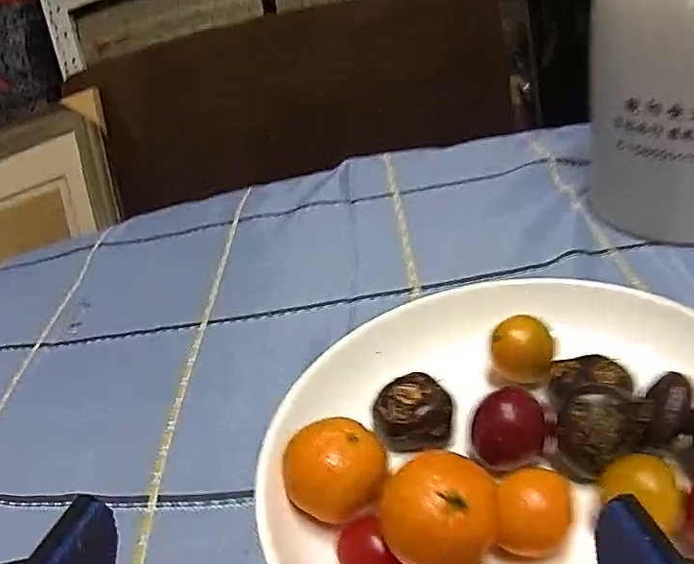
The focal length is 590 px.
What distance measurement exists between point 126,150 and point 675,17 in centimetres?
104.1

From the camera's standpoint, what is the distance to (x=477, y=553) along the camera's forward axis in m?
0.184

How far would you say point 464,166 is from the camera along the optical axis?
58.3cm

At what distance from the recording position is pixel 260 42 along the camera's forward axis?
1075 millimetres

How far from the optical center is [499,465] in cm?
24.3

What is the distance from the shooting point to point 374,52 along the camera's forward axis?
1.095 m

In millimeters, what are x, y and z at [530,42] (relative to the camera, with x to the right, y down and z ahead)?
(362, -486, 1077)

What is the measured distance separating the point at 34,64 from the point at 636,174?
121.8 cm

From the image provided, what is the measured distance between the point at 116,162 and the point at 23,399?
2.782ft

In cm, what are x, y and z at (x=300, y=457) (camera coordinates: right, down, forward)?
(-1.9, 7.1, 23.4)

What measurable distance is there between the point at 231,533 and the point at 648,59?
1.306ft

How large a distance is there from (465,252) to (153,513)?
292mm

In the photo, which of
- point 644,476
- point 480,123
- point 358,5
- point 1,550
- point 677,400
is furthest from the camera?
point 480,123

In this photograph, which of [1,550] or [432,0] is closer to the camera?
[1,550]

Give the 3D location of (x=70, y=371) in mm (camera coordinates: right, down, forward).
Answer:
(-207, 63, 404)

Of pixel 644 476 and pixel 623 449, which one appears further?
pixel 623 449

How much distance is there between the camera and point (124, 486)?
298 mm

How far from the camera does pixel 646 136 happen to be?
0.383 metres

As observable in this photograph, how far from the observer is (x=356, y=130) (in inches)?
45.46

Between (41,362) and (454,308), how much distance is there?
32.0 centimetres

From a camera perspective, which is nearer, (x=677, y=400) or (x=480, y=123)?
(x=677, y=400)

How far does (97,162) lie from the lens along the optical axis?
1.083 metres

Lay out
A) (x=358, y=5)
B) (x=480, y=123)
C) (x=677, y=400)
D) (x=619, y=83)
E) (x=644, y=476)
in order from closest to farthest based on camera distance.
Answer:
(x=644, y=476)
(x=677, y=400)
(x=619, y=83)
(x=358, y=5)
(x=480, y=123)
